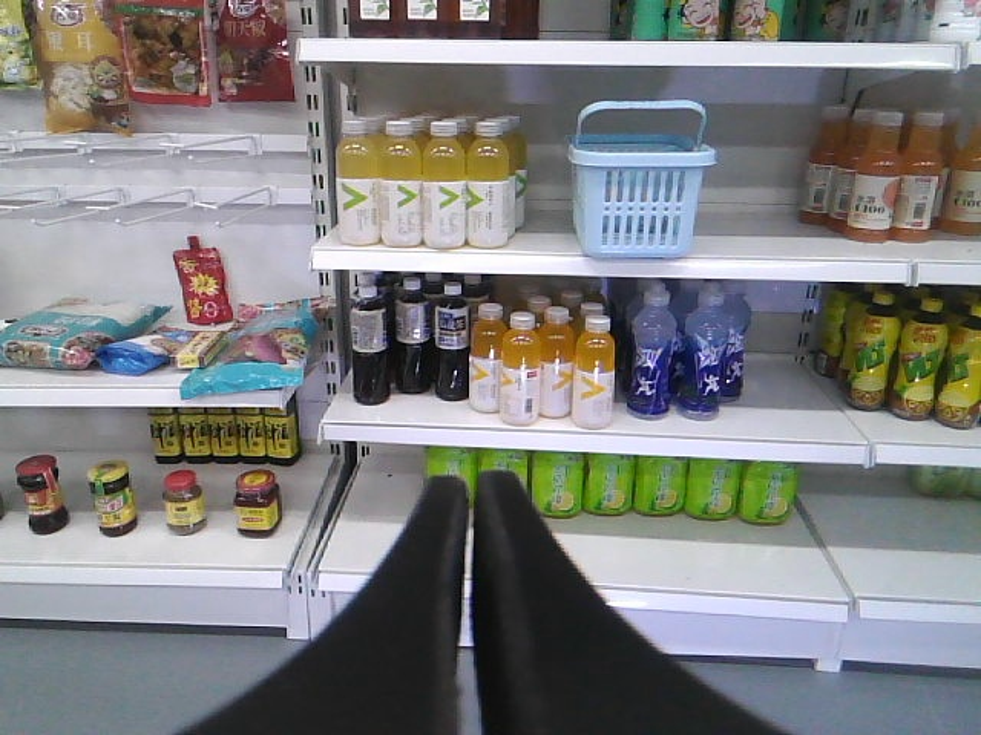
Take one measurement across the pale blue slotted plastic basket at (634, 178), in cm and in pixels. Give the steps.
Real size ≈ 17.8 cm
Edges: (572, 178), (701, 178)
Size in the image = 701 − 572 = 129 px
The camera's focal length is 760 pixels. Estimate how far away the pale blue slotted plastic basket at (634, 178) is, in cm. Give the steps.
Distance from the camera = focal length × real size / size in the image = 760 × 17.8 / 129 = 104.9 cm
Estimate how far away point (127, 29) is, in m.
1.304
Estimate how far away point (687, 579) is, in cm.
129.1
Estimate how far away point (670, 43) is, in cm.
100.4
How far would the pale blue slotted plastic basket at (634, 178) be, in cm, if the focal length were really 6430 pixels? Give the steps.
Distance from the camera = focal length × real size / size in the image = 6430 × 17.8 / 129 = 887.2 cm
